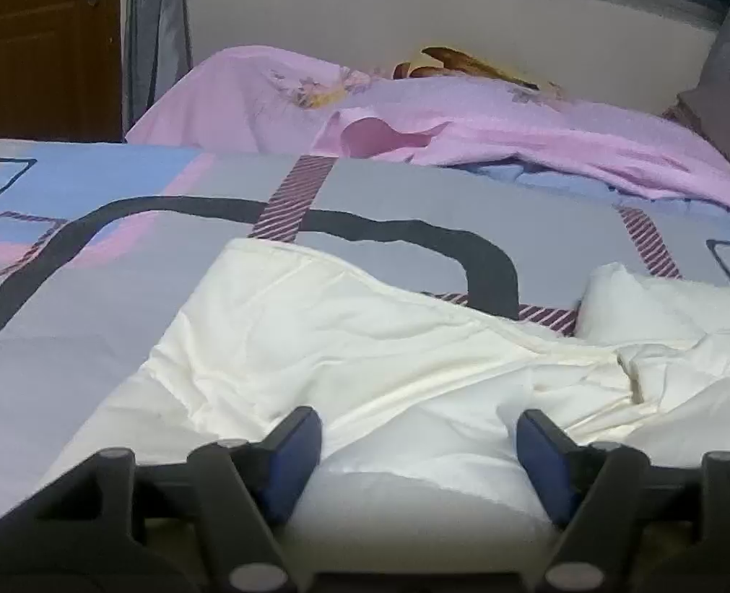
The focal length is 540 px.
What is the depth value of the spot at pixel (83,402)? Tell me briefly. From the lens, the spot at pixel (83,402) is about 18.6 centimetres away.
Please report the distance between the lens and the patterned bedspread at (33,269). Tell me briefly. Seen from the camera, the patterned bedspread at (33,269) lies at a depth of 24.6 centimetres.
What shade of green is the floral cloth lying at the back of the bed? The floral cloth at the back isn't green; it is pink.
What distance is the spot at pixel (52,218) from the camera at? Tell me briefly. From the viewpoint of this photo, the spot at pixel (52,218) is 28.8 centimetres away.
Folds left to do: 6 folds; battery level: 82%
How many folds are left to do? 6 folds
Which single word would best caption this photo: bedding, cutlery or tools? Bedding
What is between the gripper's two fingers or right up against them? White or cream fabric
